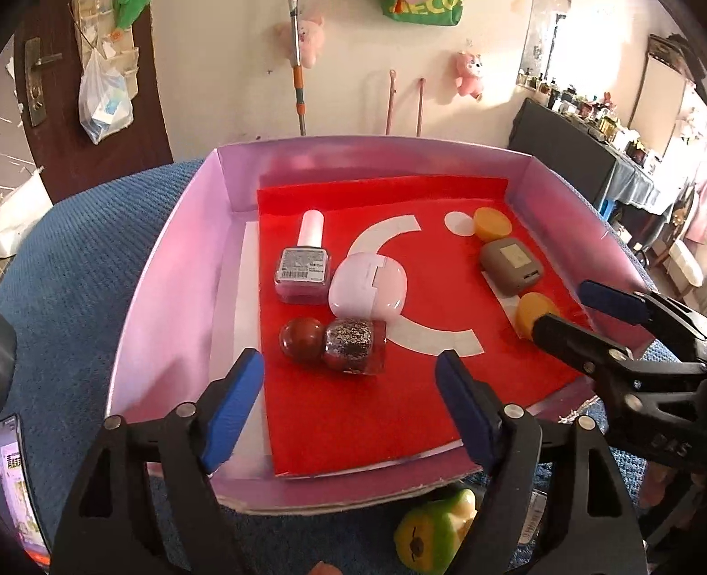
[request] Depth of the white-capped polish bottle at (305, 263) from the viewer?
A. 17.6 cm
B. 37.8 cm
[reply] A.
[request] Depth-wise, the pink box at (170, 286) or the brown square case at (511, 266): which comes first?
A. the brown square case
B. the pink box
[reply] B.
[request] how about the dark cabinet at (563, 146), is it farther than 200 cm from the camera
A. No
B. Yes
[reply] A.
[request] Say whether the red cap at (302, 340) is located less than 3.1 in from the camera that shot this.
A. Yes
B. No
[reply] B.
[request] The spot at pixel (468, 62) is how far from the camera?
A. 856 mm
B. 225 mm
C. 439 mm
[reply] A.
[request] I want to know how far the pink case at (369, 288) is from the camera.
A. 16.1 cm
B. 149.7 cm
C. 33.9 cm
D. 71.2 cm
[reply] A.
